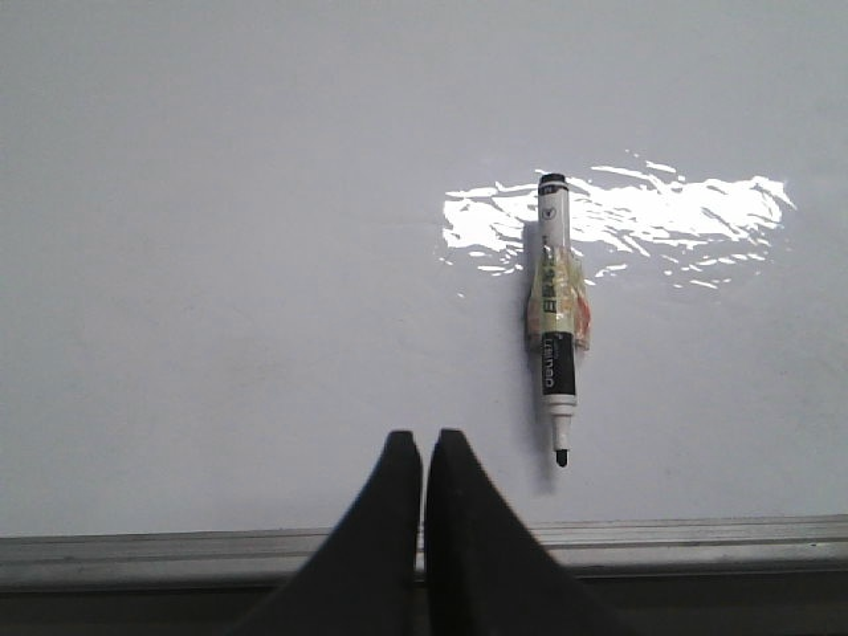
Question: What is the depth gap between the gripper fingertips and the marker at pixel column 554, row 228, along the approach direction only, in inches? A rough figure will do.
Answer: 8 inches

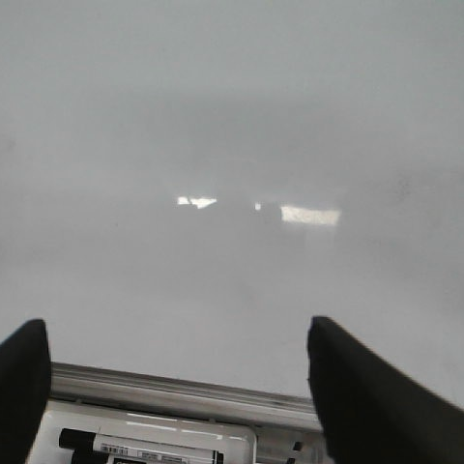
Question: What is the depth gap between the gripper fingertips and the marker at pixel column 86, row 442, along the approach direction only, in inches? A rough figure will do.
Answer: 9 inches

